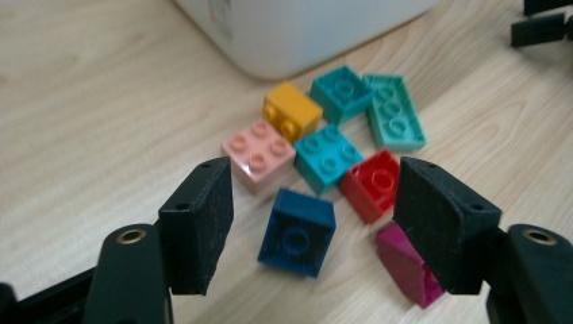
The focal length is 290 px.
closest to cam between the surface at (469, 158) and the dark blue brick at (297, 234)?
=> dark blue brick at (297, 234)
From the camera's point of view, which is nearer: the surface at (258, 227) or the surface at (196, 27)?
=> surface at (258, 227)
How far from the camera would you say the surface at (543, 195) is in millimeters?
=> 208
